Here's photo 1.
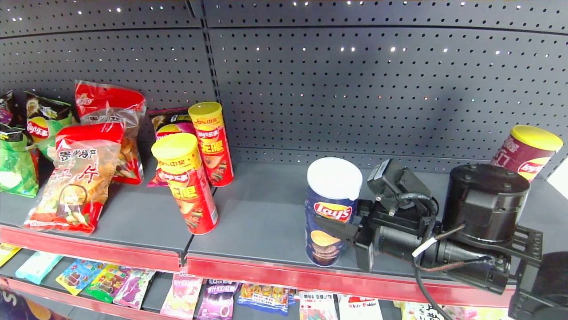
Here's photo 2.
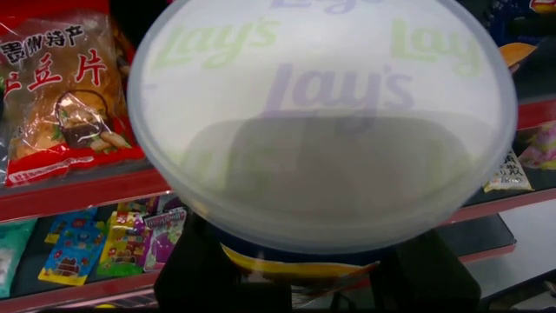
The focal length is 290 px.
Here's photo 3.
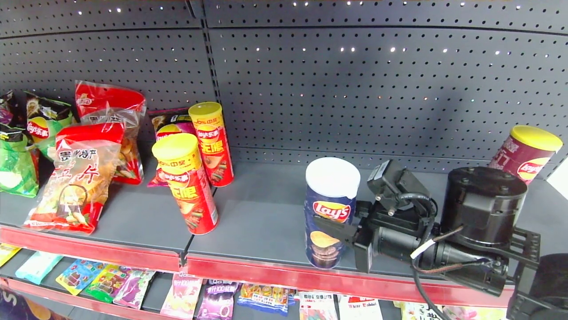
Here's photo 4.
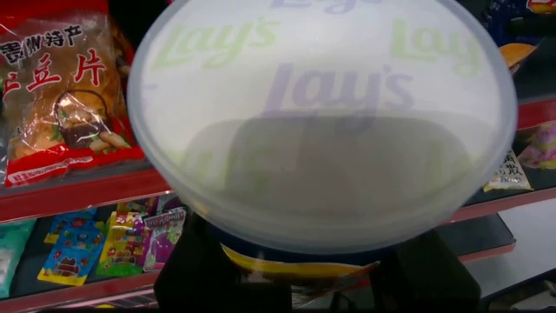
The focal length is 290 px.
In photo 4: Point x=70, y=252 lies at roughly 71.1 cm from the camera.
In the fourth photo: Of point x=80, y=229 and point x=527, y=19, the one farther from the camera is point x=80, y=229.
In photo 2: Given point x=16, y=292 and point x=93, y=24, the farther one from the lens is point x=16, y=292.
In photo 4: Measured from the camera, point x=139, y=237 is 72.0 cm away.
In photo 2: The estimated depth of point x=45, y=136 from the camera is 35.0 cm.
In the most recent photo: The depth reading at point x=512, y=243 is 109.8 cm.
